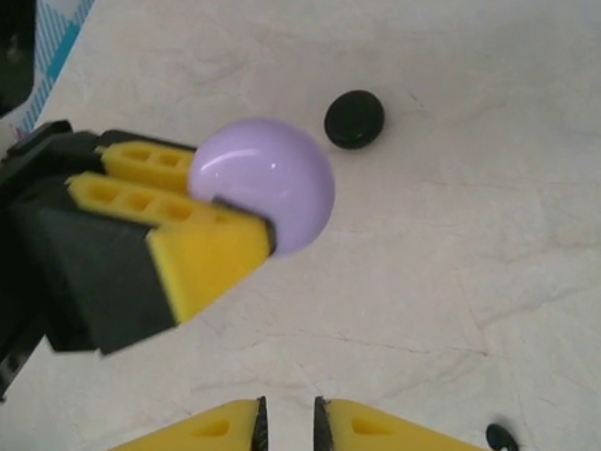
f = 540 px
| distance camera to the spot at (37,205) | 160 mm |
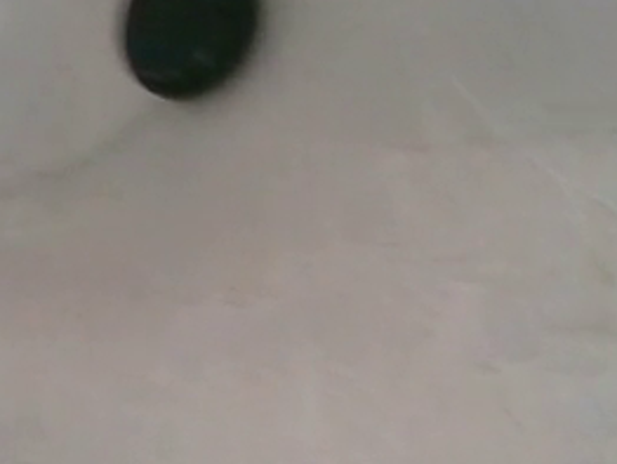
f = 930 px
| distance camera to the spot at (606,283) | 235 mm |
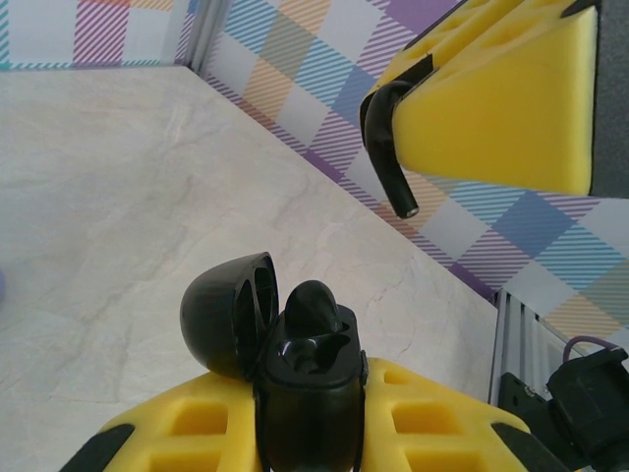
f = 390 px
| distance camera to the spot at (463,246) | 691 mm |
